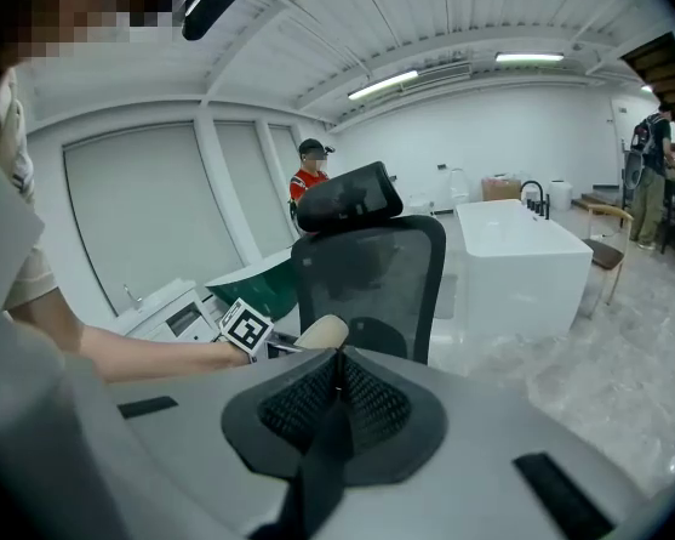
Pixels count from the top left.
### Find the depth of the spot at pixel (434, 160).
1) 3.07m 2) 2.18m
1

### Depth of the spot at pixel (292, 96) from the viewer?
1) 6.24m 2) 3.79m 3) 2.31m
3

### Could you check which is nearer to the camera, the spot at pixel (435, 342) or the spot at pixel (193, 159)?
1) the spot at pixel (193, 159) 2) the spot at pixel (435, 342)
2

